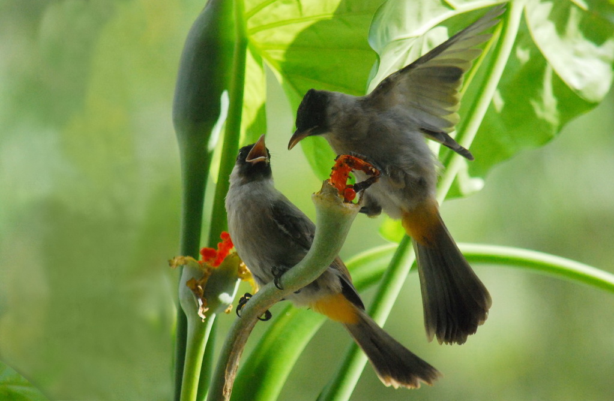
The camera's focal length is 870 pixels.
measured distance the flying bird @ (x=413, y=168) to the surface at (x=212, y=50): 5.8 inches
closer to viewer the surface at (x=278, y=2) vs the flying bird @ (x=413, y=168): the flying bird @ (x=413, y=168)
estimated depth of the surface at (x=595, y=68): 25.6 inches
